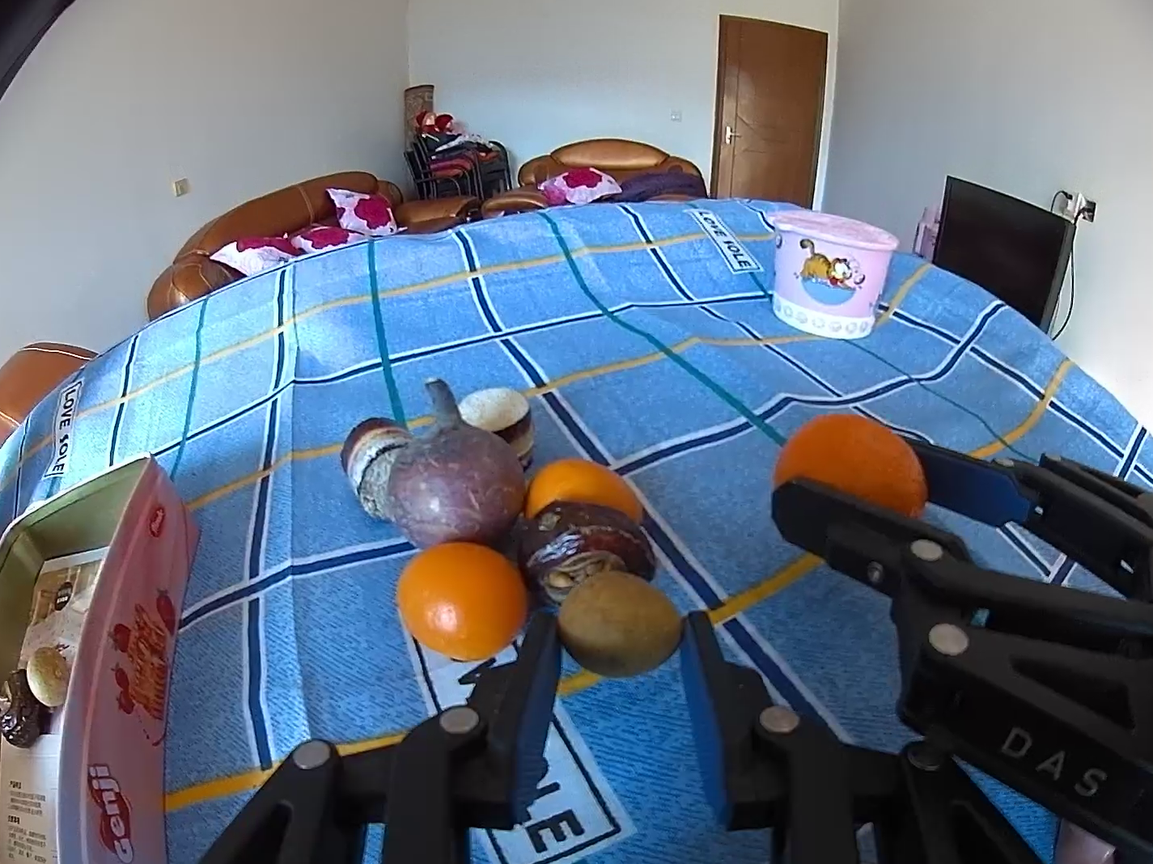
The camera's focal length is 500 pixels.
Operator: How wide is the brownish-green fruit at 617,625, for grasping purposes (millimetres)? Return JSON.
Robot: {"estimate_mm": 26}
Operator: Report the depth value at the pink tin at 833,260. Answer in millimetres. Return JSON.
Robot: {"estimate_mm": 293}
